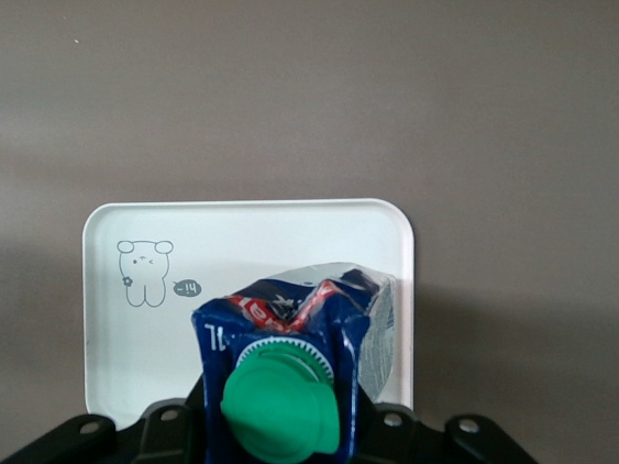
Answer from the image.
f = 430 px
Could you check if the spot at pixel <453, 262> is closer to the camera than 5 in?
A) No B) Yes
A
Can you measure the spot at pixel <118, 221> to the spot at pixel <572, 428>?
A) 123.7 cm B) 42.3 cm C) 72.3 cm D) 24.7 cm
B
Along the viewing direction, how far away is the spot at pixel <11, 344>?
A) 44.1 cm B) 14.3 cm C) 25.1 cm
A
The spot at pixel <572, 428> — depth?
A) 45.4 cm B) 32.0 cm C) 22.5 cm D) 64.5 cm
B
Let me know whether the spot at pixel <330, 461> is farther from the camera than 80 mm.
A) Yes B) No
A
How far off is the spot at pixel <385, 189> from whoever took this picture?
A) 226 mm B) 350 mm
B
